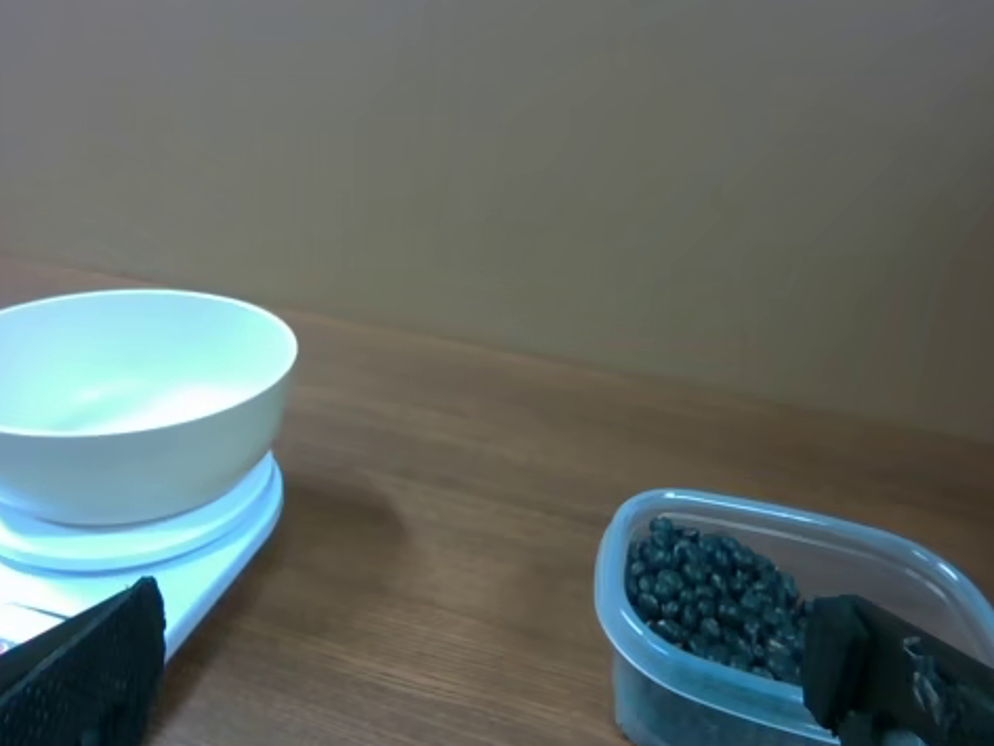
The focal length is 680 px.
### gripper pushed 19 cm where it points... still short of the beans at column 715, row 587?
No.

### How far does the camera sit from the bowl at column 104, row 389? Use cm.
Around 39.7 cm.

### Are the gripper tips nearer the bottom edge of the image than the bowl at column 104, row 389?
Yes.

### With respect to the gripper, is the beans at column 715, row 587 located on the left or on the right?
Right.

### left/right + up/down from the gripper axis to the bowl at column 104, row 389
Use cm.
23.1 cm left, then 10.0 cm down.

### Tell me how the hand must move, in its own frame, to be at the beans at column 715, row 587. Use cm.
8.9 cm right, then 12.3 cm down, then 14.7 cm forward.

